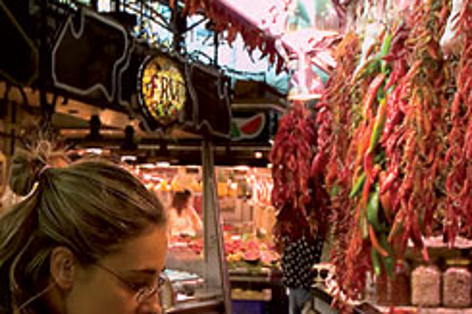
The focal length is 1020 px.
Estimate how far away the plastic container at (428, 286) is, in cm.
719.5
